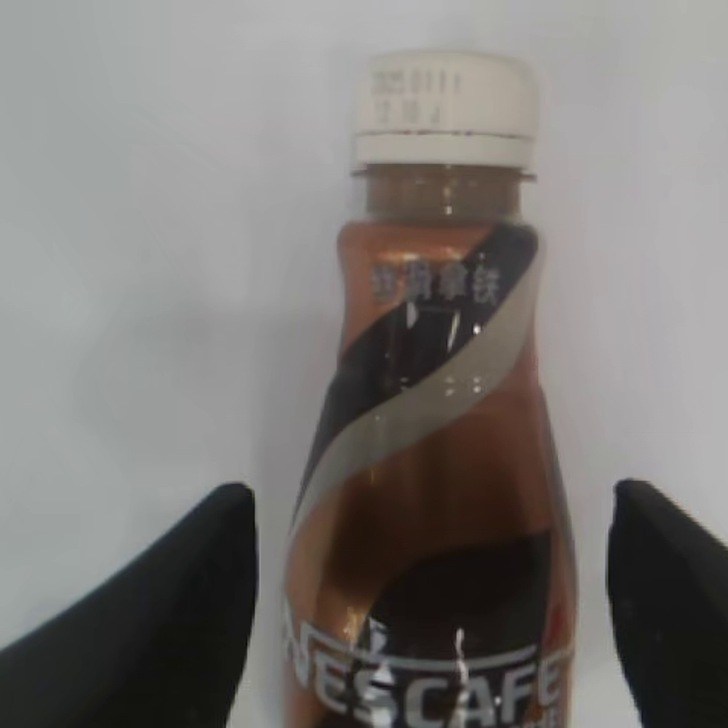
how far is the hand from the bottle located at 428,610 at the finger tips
Right now, the bottle located at 428,610 is 13 mm from the gripper tips.

